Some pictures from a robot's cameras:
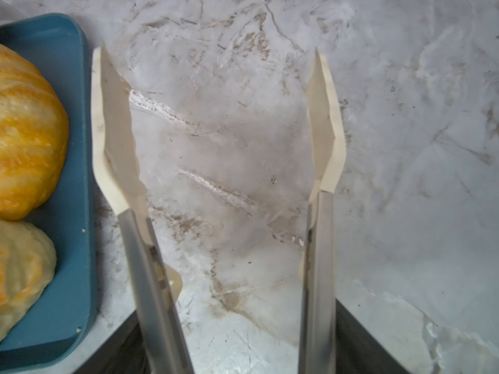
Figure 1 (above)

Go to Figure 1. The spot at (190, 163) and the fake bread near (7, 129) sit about 12.3cm from each other.
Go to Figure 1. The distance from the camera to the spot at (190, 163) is 16.7cm.
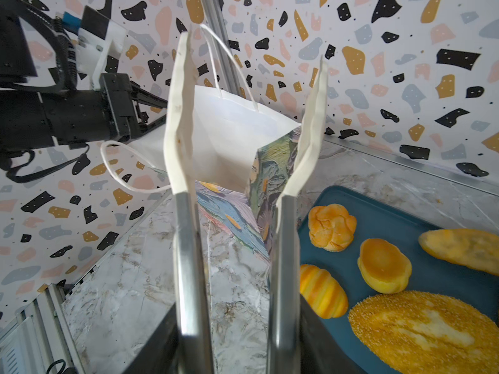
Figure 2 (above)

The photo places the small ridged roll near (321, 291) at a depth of 33.7cm.
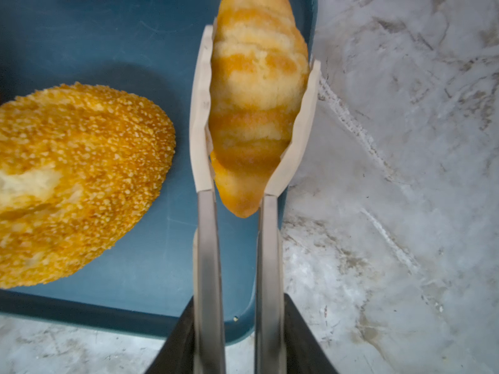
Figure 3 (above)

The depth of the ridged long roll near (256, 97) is 11.0cm.
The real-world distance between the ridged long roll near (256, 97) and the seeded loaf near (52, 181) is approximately 10.9cm.
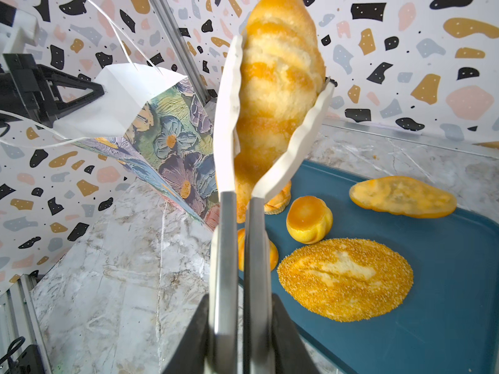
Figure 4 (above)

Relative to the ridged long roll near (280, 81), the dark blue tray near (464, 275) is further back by 16.4cm.
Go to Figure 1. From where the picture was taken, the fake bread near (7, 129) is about 13.5cm away.
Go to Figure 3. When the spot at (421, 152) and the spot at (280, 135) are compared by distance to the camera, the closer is the spot at (280, 135).
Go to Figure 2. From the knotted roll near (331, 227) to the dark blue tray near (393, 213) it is 13.9cm.
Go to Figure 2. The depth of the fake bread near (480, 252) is 33.4cm.
